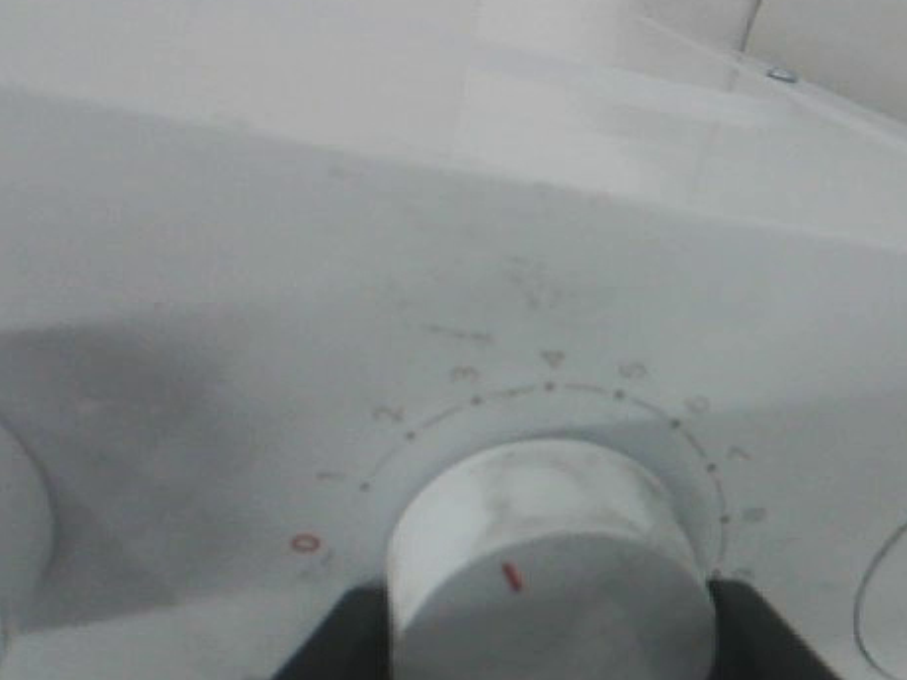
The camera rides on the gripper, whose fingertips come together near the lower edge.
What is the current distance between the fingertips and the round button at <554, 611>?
Distance is 2.0 cm.
